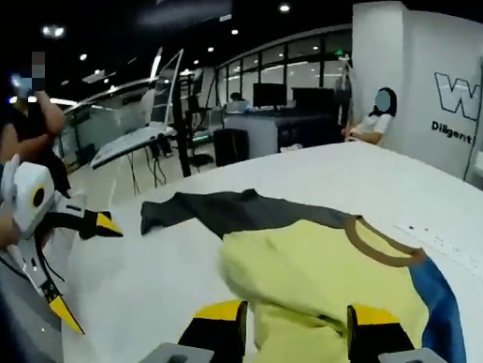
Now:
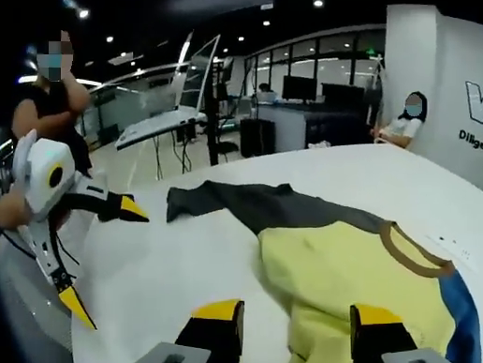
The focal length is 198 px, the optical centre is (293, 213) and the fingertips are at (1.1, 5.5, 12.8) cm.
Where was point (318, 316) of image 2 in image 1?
[278, 311]
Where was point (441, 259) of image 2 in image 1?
[410, 247]
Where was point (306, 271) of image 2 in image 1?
[268, 270]
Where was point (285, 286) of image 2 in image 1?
[246, 286]
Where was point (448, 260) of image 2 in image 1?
[418, 247]
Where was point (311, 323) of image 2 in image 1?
[272, 318]
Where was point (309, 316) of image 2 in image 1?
[271, 312]
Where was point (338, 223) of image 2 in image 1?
[301, 222]
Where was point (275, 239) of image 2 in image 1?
[237, 242]
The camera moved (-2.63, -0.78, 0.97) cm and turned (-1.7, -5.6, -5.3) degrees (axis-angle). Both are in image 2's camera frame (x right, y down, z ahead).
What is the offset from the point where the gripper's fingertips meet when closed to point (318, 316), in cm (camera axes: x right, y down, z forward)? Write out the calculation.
Same point in image 1: (278, 311)
Lens distortion: too large to triangulate
Depth by eye ≈ 16.5 cm
Right of the camera ≈ 2.3 cm
Down from the camera ≈ 9.6 cm
From the fingertips = (right, down, depth) - fingertips = (2.3, 9.6, 16.5) - (1.1, 5.5, 12.8) = (1.2, 4.1, 3.7) cm
Between the fingers? no
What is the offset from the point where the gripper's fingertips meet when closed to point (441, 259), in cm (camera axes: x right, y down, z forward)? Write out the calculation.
Same point in image 1: (410, 247)
Lens distortion: too large to triangulate
Depth by eye ≈ 23.8 cm
Right of the camera ≈ 22.8 cm
Down from the camera ≈ 7.1 cm
From the fingertips = (right, down, depth) - fingertips = (22.8, 7.1, 23.8) - (1.1, 5.5, 12.8) = (21.7, 1.6, 11.0) cm
Between the fingers? no
